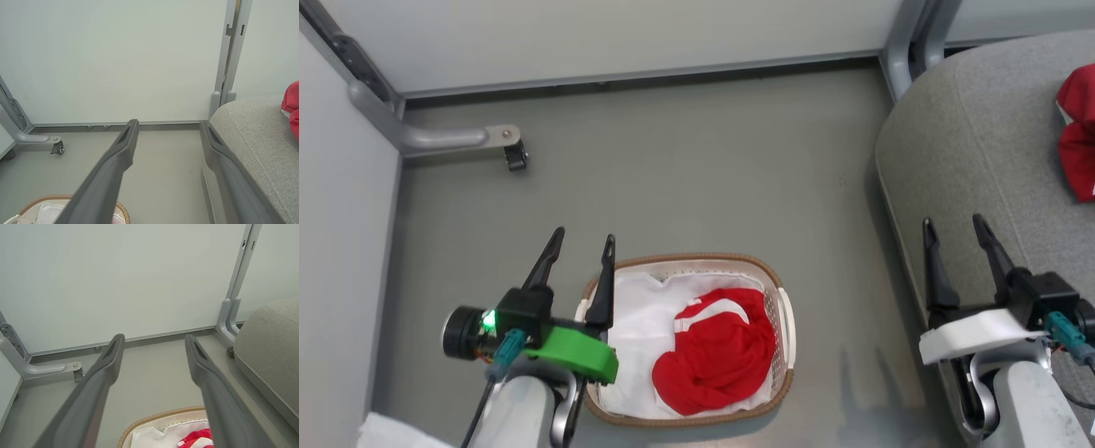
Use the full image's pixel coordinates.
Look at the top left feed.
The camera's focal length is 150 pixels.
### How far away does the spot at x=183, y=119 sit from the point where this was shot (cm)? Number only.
75.8

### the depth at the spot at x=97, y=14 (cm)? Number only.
54.2

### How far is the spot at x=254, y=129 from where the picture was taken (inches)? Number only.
11.6

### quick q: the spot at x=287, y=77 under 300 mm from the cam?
no

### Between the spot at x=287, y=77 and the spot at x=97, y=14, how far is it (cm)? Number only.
79.4

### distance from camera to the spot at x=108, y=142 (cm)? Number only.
78.9

